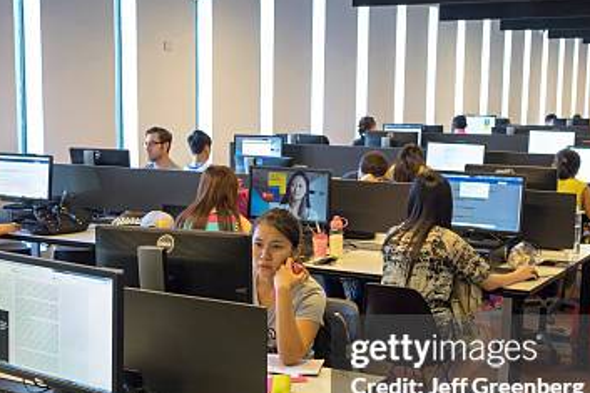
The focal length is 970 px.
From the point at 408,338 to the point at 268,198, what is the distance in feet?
5.82

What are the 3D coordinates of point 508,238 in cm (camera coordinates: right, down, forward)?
(111, 22, 510)

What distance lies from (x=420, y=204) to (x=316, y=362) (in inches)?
55.9

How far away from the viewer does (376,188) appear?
18.7ft

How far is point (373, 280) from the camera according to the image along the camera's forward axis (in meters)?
4.70

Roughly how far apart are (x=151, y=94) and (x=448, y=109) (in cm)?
860

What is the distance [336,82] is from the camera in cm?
1292

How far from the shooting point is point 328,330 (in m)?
3.25

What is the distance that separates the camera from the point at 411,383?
461cm

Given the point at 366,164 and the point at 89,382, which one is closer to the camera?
the point at 89,382

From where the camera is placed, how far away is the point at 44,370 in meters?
2.20

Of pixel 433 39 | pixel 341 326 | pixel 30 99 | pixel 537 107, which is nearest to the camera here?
pixel 341 326

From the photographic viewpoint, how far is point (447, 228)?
4283mm

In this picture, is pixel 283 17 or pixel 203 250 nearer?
pixel 203 250

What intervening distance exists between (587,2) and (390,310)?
386 inches

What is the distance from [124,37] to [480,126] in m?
5.74

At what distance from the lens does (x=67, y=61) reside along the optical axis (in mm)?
8261

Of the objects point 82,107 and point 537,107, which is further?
point 537,107

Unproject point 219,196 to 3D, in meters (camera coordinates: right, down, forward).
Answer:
(-0.31, 0.00, 4.01)

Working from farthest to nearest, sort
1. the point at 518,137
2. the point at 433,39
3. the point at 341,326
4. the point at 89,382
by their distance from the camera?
1. the point at 433,39
2. the point at 518,137
3. the point at 341,326
4. the point at 89,382

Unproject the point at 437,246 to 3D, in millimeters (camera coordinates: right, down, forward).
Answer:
(606, 216, 4177)

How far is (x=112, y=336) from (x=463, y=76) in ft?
53.0

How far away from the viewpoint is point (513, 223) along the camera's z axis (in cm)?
507
